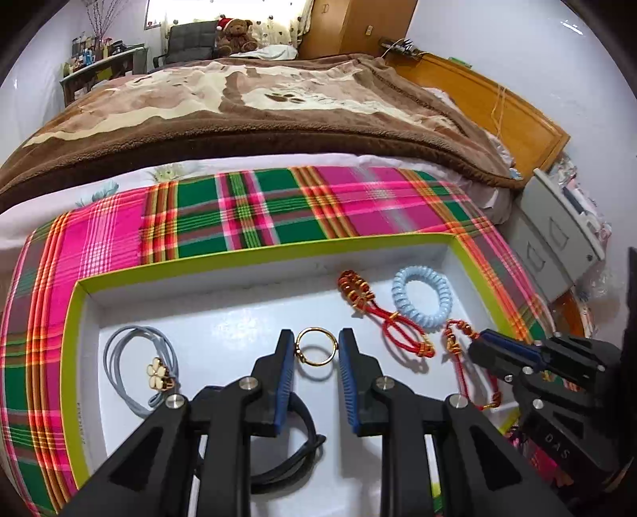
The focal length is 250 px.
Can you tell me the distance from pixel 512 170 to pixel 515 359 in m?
1.105

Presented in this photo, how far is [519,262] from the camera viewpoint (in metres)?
0.243

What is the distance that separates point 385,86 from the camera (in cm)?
96.6

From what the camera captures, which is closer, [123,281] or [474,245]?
[123,281]

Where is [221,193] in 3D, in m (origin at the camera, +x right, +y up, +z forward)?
(-0.082, 0.070, 0.195)

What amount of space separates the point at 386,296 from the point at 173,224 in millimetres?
171

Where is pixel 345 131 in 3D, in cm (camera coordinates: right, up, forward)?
(5.2, 24.2, 36.3)

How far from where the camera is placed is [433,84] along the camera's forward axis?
1059 mm

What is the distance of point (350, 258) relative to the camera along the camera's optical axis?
0.526 feet

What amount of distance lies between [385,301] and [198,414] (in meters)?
0.136

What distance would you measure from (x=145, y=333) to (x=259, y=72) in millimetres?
1296

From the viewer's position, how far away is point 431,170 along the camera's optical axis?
44.4 cm

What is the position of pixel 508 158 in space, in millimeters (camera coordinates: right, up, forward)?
(893, 533, 772)

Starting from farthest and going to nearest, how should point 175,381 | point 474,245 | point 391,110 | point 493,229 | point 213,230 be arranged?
point 391,110 → point 493,229 → point 474,245 → point 213,230 → point 175,381

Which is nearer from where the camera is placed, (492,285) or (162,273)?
(162,273)

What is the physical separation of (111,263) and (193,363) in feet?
0.343

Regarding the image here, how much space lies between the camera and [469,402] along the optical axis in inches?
2.41

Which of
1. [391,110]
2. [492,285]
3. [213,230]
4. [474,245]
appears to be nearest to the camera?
[213,230]

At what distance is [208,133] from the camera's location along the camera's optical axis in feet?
0.948

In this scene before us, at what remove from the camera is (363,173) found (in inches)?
10.21

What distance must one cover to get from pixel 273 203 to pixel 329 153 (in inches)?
8.67

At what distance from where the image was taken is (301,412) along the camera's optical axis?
10.0 cm
